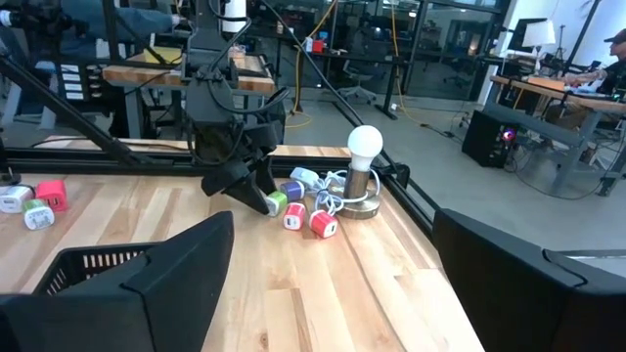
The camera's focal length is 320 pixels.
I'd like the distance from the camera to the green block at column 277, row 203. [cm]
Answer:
52.6
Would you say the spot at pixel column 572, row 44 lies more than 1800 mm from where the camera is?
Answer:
yes
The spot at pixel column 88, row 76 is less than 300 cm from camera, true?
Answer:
yes
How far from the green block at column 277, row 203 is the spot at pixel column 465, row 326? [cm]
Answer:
31.1
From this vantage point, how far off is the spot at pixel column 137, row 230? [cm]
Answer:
45.9
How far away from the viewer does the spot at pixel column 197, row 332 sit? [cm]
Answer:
8.0
